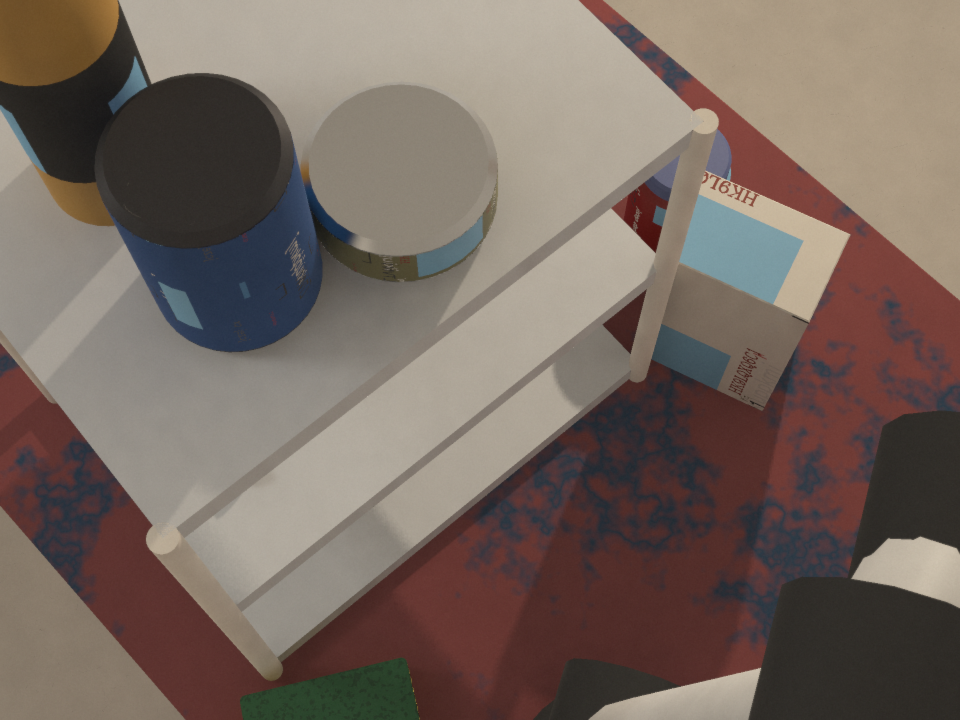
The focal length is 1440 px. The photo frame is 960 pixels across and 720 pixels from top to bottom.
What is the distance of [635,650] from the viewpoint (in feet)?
2.93

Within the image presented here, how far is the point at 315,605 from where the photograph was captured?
888 mm

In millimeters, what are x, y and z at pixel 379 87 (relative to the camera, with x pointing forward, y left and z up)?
(629, 44, 119)

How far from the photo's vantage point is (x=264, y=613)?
0.89 m

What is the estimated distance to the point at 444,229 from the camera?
1.979ft

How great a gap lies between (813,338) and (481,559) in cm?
27.0

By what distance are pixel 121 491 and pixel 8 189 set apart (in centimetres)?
32.6

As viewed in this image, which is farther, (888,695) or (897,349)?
(897,349)

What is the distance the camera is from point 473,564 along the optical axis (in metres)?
0.91

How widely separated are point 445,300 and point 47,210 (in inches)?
7.27

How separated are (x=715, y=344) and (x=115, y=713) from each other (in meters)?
0.91

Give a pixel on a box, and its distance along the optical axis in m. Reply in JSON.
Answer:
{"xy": [744, 290], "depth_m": 0.818}

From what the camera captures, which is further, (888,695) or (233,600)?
(233,600)

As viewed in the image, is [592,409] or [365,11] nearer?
[365,11]

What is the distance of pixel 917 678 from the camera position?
46.6 cm

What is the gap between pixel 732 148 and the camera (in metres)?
1.02

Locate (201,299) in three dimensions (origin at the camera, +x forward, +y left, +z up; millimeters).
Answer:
(565, 109, 24)

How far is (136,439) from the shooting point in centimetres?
60.7
